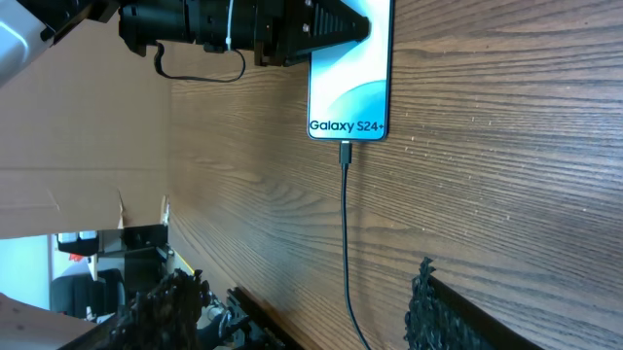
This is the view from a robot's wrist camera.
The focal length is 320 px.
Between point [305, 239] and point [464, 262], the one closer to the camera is point [464, 262].
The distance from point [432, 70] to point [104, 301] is 349.0 cm.
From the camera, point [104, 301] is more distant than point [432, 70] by 259.2 cm.
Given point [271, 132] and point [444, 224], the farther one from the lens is point [271, 132].
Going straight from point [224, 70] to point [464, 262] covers 49.3 cm.
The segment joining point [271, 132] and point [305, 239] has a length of 16.1 cm.
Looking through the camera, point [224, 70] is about 56.8 cm away.
